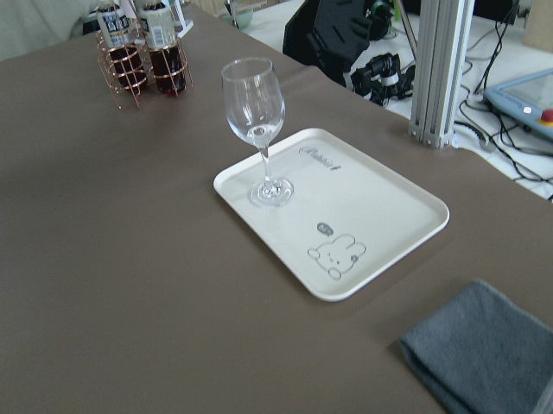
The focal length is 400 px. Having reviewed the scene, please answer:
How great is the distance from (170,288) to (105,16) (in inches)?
25.32

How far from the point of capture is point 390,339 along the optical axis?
1.363 ft

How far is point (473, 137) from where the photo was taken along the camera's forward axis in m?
0.809

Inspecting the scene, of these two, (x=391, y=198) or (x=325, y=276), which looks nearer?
(x=325, y=276)

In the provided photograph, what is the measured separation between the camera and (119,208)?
25.23 inches

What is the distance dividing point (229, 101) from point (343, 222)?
220 millimetres

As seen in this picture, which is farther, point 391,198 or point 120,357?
point 391,198

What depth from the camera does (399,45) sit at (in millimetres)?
1191

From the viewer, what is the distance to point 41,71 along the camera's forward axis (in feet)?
3.820

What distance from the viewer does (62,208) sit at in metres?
0.662

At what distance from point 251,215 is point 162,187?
0.181 metres

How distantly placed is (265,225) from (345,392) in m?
0.248

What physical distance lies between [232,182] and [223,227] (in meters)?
0.098

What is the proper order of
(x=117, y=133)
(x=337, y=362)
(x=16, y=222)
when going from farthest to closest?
(x=117, y=133) → (x=16, y=222) → (x=337, y=362)

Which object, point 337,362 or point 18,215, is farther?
point 18,215

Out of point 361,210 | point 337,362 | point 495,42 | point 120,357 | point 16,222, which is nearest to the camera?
point 337,362

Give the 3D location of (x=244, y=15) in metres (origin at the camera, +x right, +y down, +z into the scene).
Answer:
(-0.121, -0.691, 1.444)

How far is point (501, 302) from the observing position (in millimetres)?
416

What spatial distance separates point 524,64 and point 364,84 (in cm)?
45.3

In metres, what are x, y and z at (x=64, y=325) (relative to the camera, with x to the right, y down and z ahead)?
(-0.260, 0.147, 0.487)

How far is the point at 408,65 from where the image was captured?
1.080 meters

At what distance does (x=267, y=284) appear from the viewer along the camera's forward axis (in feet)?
1.605

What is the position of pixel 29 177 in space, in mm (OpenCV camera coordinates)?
(-464, -54, 747)
